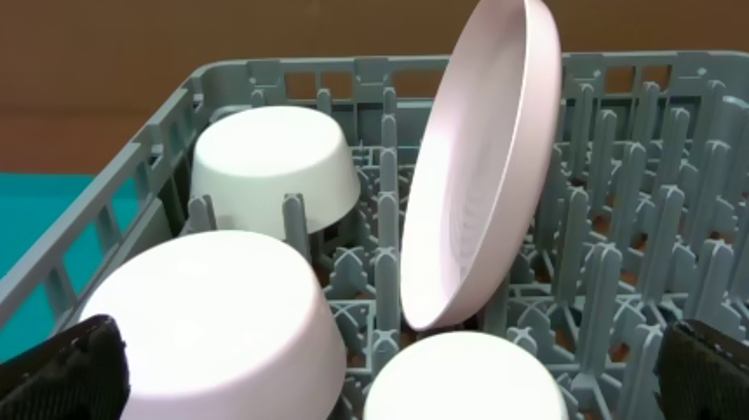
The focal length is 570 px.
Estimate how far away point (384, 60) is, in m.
0.49
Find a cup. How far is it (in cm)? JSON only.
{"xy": [464, 396], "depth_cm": 15.6}
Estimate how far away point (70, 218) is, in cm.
28.1
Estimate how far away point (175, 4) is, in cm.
60.2
